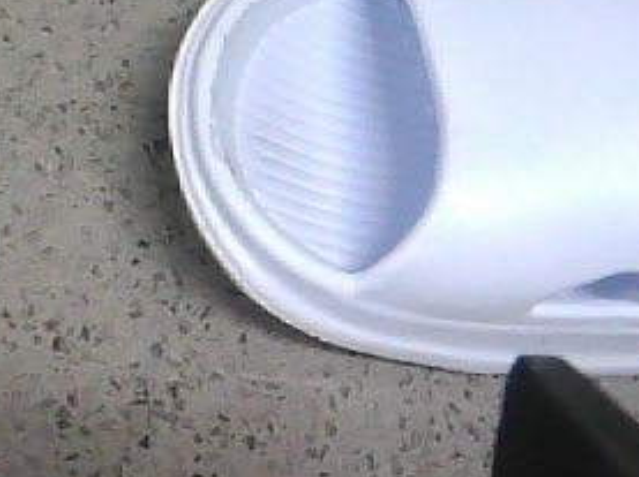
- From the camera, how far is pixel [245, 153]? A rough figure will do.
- 217 millimeters
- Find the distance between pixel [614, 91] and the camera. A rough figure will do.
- 233 millimeters
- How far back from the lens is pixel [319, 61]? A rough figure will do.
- 240 millimeters
